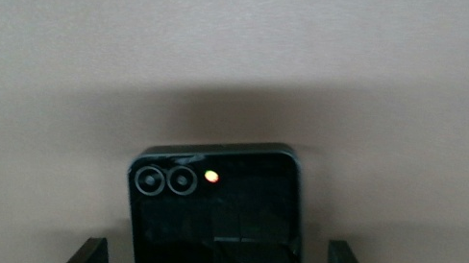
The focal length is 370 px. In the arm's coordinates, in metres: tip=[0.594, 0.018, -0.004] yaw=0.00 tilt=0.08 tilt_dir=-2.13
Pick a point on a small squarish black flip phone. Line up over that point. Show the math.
Small squarish black flip phone: pixel (216, 244)
Where the gripper would land: (218, 248)
Error right in the image ≈ 0.001 m
Error up in the image ≈ 0.012 m
Image right, in the arm's axes = (cos(yaw), sin(yaw)) = (cos(0.00), sin(0.00)) = (1.000, 0.000)
Image up, in the arm's axes = (-sin(yaw), cos(yaw)) = (0.000, 1.000)
Move = error right × image right + error up × image up = 0.001 × (1.000, 0.000) + 0.012 × (0.000, 1.000) = (0.001, 0.012) m
Goal = tip + move = (0.594, 0.018) + (0.001, 0.012) = (0.595, 0.030) m
Distance to move = √(0.001² + 0.012²) = 0.012 m
Lined up before moving (within 0.02 m)? 0.012 < 0.02, so yes
